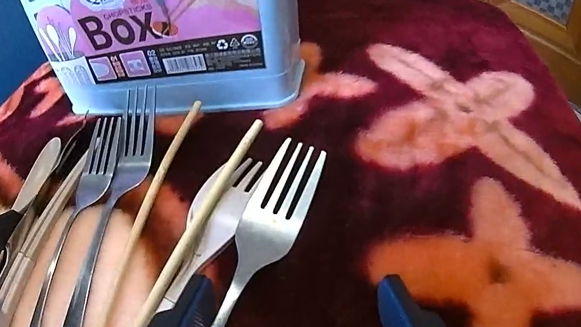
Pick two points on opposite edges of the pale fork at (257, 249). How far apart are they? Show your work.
Real size ≈ 2.0 cm
Endpoints: (235, 240), (280, 259)
Size in pixels = √((280 - 235)² + (259 - 240)²) = 49 px
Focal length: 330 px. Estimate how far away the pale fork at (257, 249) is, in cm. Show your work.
Depth = focal length · real size / size in pixels = 330 · 2.0 / 49 = 13.5 cm
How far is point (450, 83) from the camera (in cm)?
20.2
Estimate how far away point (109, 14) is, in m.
0.142
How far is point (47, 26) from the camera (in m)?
0.149
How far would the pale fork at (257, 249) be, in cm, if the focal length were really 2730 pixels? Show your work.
Depth = focal length · real size / size in pixels = 2730 · 2.0 / 49 = 111.4 cm
